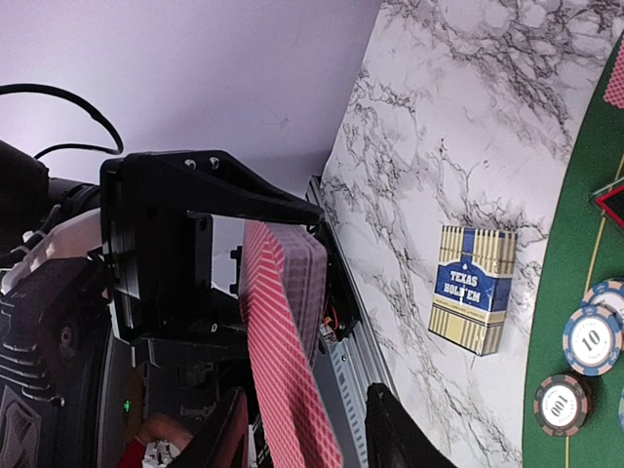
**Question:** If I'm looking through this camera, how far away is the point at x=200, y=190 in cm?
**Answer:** 13.2

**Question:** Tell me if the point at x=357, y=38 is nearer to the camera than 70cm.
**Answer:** Yes

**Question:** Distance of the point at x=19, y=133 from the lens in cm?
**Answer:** 44.6

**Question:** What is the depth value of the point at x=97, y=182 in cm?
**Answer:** 55.8

